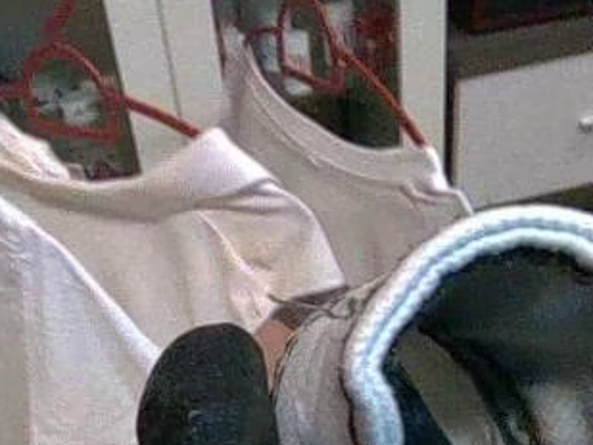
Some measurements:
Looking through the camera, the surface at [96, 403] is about 43.5 cm away.
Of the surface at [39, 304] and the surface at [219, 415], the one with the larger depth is the surface at [39, 304].
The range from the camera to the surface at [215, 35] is 94.4 cm.
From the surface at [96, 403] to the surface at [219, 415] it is 39.3 cm.
